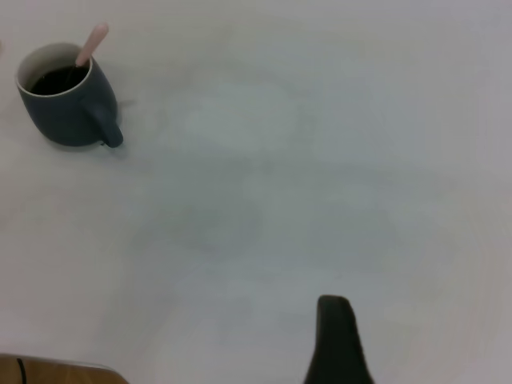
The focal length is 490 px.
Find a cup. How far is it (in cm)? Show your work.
Location: (68, 112)
Edges: (32, 120), (108, 82)
Size in pixels = √((108 − 32)² + (120 − 82)²) = 85 px
True size ≈ 9.5 cm
Distance from the camera = focal length × true size / size in pixels = 490 × 9.5 / 85 = 54.8 cm
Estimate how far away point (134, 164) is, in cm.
57.5
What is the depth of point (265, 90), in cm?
63.6
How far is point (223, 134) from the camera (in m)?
0.60
